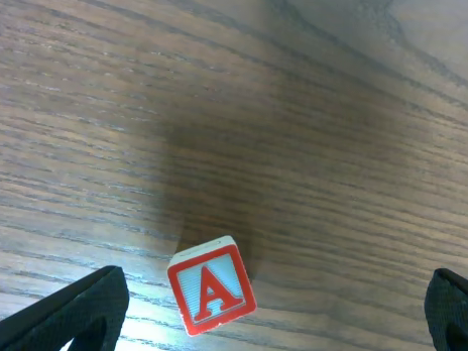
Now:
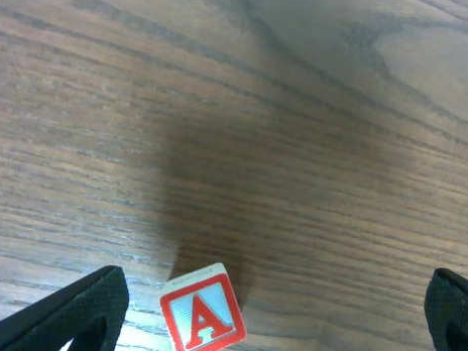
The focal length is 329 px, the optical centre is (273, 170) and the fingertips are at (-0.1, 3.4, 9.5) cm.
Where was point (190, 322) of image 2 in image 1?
[198, 294]
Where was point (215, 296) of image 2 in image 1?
[224, 267]
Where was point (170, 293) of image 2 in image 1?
[178, 264]
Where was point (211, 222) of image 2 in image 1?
[219, 194]
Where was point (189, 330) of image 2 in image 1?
[197, 302]
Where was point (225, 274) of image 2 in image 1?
[234, 246]
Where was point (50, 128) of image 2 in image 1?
[51, 95]
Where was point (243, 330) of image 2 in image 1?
[253, 302]
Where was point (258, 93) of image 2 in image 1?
[267, 60]
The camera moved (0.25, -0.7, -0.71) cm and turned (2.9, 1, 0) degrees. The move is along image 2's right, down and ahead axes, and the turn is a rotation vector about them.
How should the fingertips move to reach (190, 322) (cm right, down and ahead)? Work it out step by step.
Same point in image 1: (198, 294)
Lens distortion: small
With the camera's turn undone = (198, 294) rotated by (-2.9, -1, 0) degrees = (190, 314)
Shift in y = 314 - 322 = -8 px, too small to triangulate
Estimated depth: about 13.5 cm
Right of the camera = (x - centre x) * depth / focal length = (190 - 273) * 13.5 / 329 = -3.4 cm
Down from the camera = (y - centre y) * depth / focal length = (322 - 170) * 13.5 / 329 = 6.2 cm
Offset = (right, down, depth) - fingertips = (-3.4, 6.2, 13.5) - (-0.1, 3.4, 9.5) = (-3.3, 2.8, 4.0) cm
Would the fingertips close on that exact spot? no
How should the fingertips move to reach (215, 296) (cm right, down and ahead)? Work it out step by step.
Same point in image 1: (224, 267)
Lens distortion: small
With the camera's turn undone = (224, 267) rotated by (-2.9, -1, 0) degrees = (217, 286)
Shift in y = 286 - 296 = -10 px
Pixels from centre = 286 - 170 = 116 px
Depth = (focal length * move down - pixels from centre * move ahead) / shift = (329 * (-0.7) - 116 * (-0.71)) / (-10) = (-230.3 - (-82.36)) / (-10) = -147.94 / (-10) = 14.8 cm
Right of the camera = (x - centre x) * depth / focal length = (215 - 273) * 14.8 / 329 = -2.6 cm
Down from the camera = (y - centre y) * depth / focal length = (296 - 170) * 14.8 / 329 = 5.7 cm
Offset = (right, down, depth) - fingertips = (-2.6, 5.7, 14.8) - (-0.1, 3.4, 9.5) = (-2.5, 2.3, 5.3) cm
Would the fingertips close on that exact spot? no
